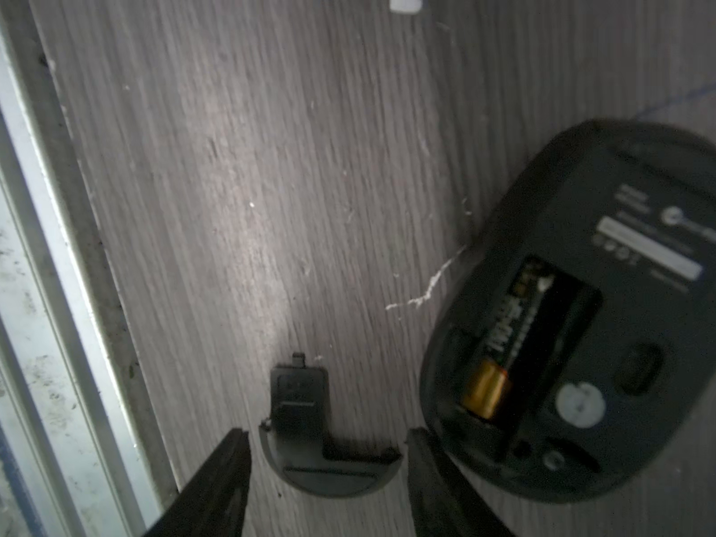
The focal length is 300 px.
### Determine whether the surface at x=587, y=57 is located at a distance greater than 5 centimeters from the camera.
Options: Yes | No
Yes

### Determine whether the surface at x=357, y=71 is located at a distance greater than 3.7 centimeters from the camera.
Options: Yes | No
Yes

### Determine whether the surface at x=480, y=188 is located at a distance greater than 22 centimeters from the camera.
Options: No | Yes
No

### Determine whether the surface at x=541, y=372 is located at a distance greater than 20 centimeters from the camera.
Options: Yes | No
No

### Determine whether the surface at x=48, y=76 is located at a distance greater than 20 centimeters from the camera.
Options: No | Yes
No

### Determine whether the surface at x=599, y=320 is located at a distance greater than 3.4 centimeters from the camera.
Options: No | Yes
Yes

